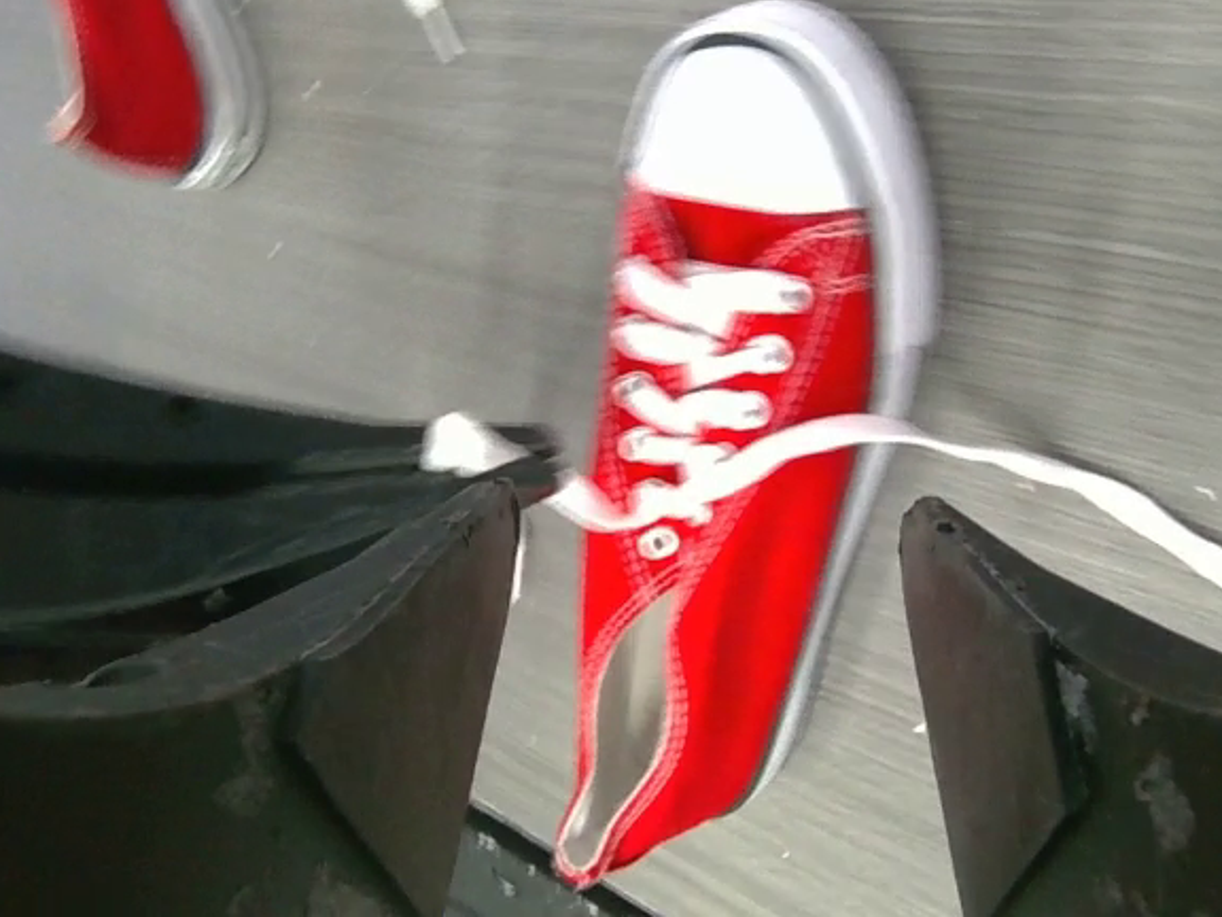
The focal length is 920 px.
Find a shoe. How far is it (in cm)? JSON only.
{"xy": [164, 111], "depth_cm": 35.3}
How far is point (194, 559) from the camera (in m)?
0.18
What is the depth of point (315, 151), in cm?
37.7
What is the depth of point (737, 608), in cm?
25.3
